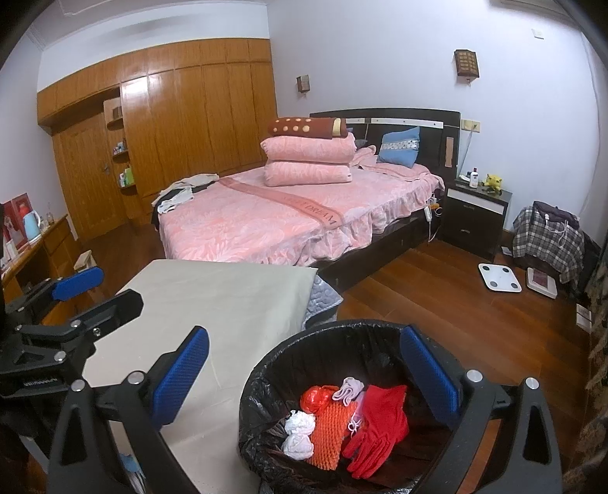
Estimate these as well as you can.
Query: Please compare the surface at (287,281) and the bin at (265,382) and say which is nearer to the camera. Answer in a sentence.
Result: Weighing the surface at (287,281) against the bin at (265,382) for camera distance, the nearer is the bin at (265,382).
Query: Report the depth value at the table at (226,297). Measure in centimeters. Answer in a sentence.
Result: Along the camera's viewing axis, the table at (226,297) is 54.5 centimetres out.
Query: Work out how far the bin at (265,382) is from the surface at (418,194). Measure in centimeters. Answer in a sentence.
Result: Between the bin at (265,382) and the surface at (418,194), the distance is 153.9 centimetres.
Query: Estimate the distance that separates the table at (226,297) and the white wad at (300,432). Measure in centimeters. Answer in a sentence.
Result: The real-world distance between the table at (226,297) and the white wad at (300,432) is approximately 35.0 centimetres.
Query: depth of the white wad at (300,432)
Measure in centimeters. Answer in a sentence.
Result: In camera coordinates, the white wad at (300,432) has a depth of 33.2 centimetres.
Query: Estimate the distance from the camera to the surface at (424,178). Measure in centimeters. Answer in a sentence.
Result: The range from the camera to the surface at (424,178) is 157.8 centimetres.
